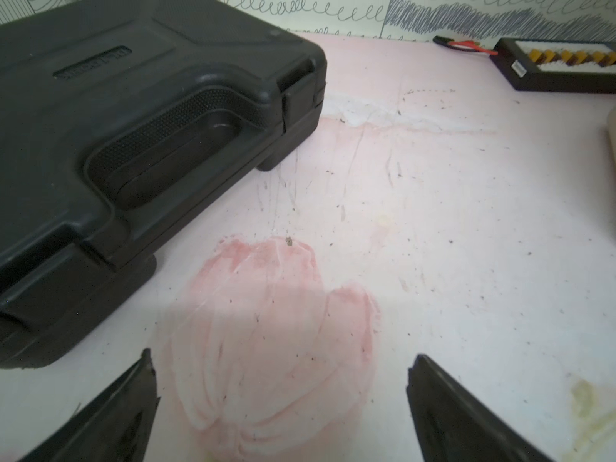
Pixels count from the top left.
To aim the arm at the black box at pixel column 566, row 82, jog it 288 mm right and 90 mm up.
To be level with the black box at pixel column 566, row 82, the gripper must still advance 233 mm.
